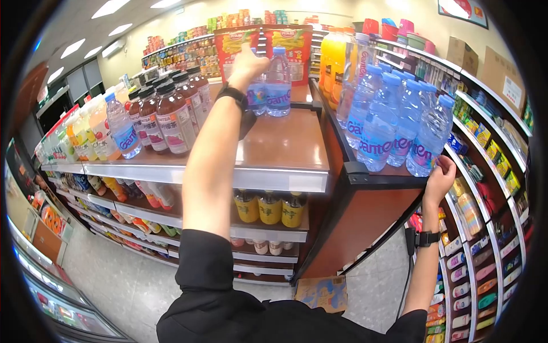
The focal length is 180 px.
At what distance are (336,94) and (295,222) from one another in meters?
0.400

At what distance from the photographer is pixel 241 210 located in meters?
0.491

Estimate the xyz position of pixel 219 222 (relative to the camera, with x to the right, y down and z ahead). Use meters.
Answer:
(-0.072, 0.068, 0.220)

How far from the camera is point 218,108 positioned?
0.264 metres

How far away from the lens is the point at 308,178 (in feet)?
1.082

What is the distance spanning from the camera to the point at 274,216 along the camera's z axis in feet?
1.630

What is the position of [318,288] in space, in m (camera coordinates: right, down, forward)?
(0.277, 0.722, 0.891)

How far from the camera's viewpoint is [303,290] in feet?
2.892

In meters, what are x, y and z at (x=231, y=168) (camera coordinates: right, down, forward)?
(-0.065, -0.004, 0.266)

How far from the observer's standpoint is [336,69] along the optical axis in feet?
1.395

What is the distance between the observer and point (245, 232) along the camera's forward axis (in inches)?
20.98

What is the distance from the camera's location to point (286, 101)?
17.50 inches

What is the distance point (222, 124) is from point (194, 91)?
199mm

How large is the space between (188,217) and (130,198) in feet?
2.333

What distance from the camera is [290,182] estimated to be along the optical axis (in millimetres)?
334
